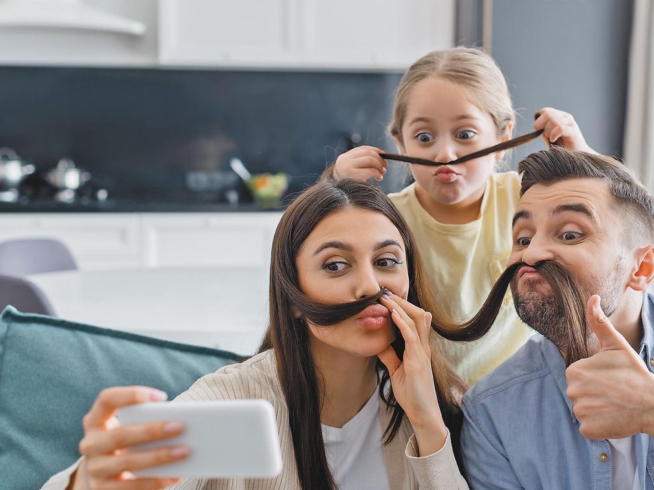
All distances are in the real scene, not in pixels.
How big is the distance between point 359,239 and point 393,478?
458mm

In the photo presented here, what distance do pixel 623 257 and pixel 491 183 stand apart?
65cm

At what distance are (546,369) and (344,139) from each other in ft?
12.8

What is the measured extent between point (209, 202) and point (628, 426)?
13.6 feet

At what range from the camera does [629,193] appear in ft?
4.70

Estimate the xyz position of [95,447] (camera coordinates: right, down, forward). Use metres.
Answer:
(-0.30, 0.26, 1.00)

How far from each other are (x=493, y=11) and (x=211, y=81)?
2454 mm

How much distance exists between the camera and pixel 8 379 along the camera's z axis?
1516mm

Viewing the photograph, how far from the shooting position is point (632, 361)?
3.76ft

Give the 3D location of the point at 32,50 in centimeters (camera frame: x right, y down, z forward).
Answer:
(-193, -128, 504)

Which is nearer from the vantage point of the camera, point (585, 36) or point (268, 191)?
point (585, 36)

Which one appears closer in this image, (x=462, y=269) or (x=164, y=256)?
(x=462, y=269)

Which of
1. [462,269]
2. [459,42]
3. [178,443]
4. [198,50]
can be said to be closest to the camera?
[178,443]

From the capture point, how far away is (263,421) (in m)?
0.86

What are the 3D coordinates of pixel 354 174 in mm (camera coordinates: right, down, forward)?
(62, -155, 1663)

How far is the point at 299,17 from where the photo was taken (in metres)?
4.66

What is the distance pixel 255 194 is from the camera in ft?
16.1

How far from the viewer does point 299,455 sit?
4.53ft

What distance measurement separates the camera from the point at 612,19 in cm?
340

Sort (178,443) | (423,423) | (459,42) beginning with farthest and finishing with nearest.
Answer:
(459,42)
(423,423)
(178,443)

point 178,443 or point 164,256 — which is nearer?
point 178,443

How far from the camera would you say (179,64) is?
4.79 m

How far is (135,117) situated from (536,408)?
4368mm
